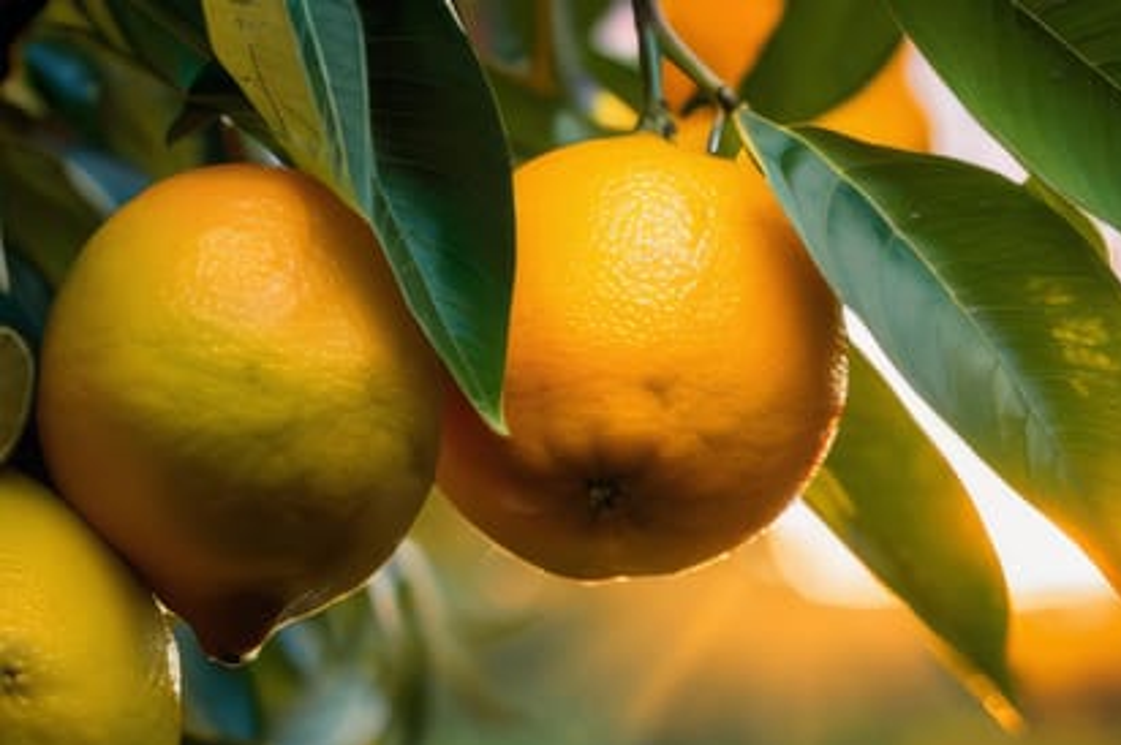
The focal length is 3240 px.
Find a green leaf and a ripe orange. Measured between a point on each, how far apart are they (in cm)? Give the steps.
Green leaf: pixel (991, 327), depth ≈ 60.0 cm
Ripe orange: pixel (240, 401), depth ≈ 55.8 cm
Difference in the image plane ≈ 13.4 cm
Depth difference = 60.0 - 55.8 = 4.2 cm
Straight-line distance = √(difference in the image plane² + depth difference²) = √(13.4² + 4.2²) = 14.0 cm
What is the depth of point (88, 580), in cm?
56.5
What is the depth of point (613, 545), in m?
0.62
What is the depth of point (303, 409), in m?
0.56
